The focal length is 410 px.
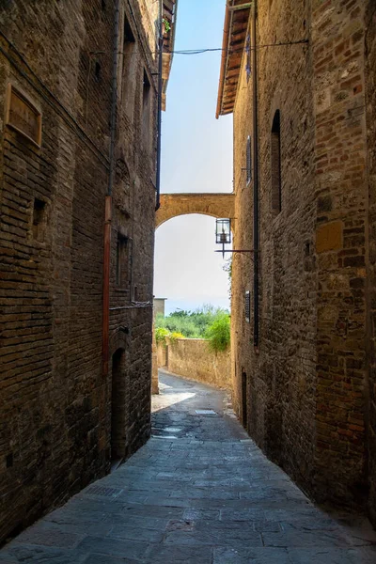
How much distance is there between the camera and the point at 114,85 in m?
6.41

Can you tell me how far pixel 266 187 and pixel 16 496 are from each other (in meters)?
6.78

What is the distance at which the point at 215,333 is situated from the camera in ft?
70.3

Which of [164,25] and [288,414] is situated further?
[164,25]

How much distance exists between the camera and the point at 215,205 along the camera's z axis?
16953 mm

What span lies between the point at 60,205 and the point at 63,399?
2186 mm

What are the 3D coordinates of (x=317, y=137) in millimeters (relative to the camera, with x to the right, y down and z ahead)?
(1472, -1643, 4652)

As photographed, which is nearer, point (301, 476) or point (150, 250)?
point (301, 476)

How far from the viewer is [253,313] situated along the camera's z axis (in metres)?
9.54

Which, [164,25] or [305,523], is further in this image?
[164,25]

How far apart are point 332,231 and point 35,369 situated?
134 inches

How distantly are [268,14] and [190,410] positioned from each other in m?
12.4

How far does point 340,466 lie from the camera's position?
4262 millimetres

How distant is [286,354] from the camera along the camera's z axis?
20.2 ft

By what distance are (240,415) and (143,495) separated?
847 centimetres

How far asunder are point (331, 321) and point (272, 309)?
3.06 meters

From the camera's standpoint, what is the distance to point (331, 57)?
4.59m

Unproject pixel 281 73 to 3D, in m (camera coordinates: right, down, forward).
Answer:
(1.52, -3.39, 6.66)

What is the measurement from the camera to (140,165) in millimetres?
8523

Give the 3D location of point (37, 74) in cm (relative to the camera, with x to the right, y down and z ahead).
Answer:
(-144, -197, 389)

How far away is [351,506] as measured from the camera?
410 cm

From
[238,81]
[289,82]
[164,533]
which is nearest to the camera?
[164,533]

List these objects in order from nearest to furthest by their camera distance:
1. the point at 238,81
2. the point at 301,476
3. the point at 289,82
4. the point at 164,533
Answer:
the point at 164,533 < the point at 301,476 < the point at 289,82 < the point at 238,81
